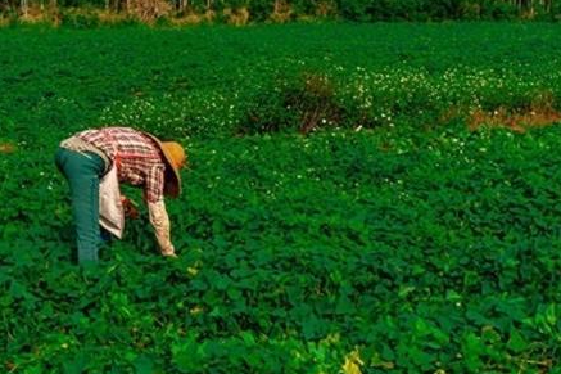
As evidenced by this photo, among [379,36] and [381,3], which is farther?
[381,3]

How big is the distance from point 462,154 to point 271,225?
14.8ft

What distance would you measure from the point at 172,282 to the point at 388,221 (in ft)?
9.80

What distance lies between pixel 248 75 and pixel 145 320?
773 inches

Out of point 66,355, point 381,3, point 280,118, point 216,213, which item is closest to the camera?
point 66,355

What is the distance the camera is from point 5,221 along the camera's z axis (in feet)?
31.1

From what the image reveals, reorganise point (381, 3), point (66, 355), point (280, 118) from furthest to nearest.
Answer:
point (381, 3), point (280, 118), point (66, 355)

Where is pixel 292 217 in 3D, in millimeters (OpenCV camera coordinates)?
(115, 308, 9209)

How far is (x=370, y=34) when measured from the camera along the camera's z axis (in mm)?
43502

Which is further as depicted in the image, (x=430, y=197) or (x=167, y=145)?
(x=430, y=197)

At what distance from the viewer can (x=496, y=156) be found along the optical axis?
41.0ft

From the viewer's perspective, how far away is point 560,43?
1408 inches

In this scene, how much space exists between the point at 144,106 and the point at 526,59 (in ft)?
49.8

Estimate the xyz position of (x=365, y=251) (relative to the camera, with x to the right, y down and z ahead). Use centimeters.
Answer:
(73, 56, 799)

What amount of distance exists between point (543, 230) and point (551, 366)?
415 centimetres

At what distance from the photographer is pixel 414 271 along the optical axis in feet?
24.1

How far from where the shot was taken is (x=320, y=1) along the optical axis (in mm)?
68296

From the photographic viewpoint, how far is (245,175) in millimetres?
11930

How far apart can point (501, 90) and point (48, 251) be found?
13198 millimetres

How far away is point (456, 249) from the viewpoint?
8029 millimetres

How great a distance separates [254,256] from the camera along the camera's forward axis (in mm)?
7599

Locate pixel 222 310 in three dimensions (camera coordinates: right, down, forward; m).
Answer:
(-0.42, 0.89, 6.60)

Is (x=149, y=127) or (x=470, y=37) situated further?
(x=470, y=37)
